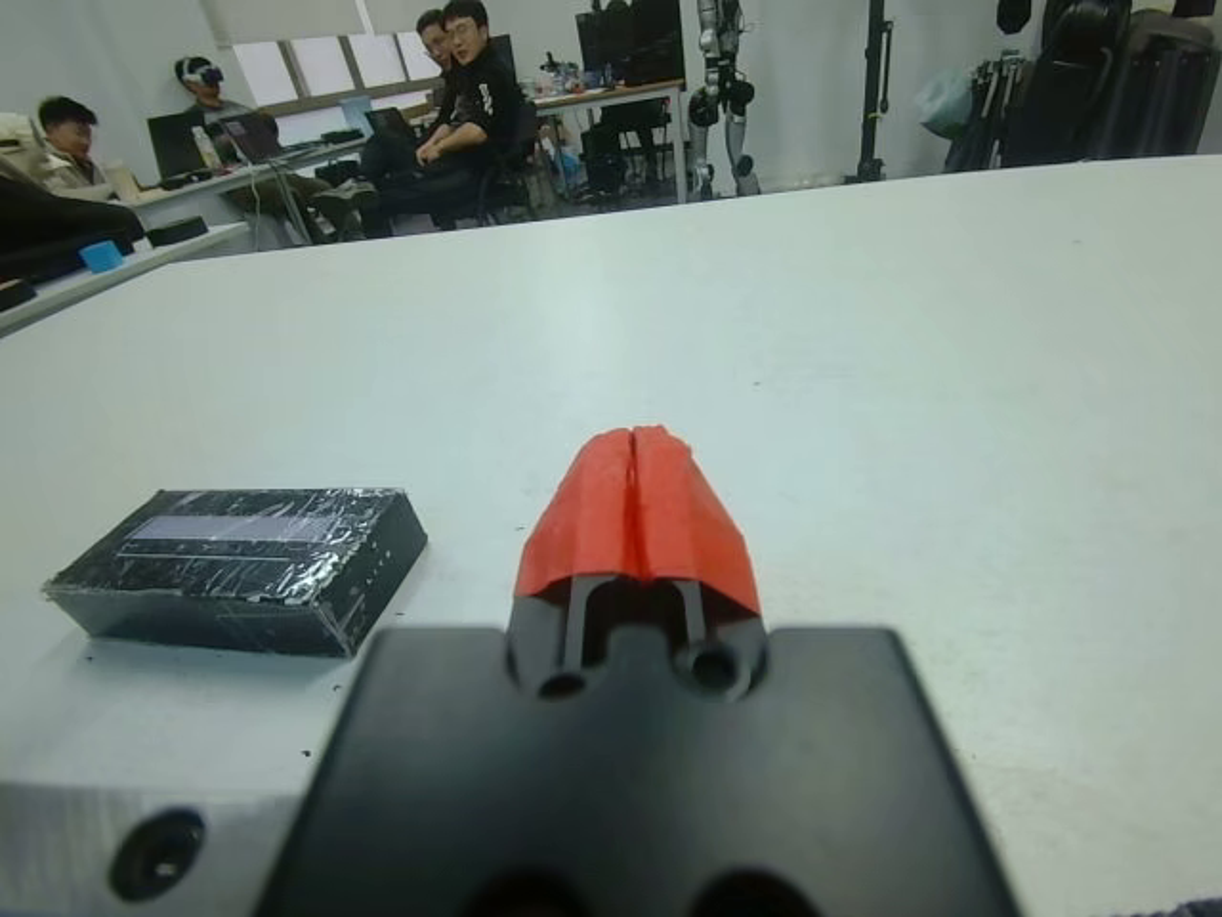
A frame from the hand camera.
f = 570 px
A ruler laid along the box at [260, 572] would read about 11.5 centimeters.
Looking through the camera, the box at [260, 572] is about 17.6 centimeters away.
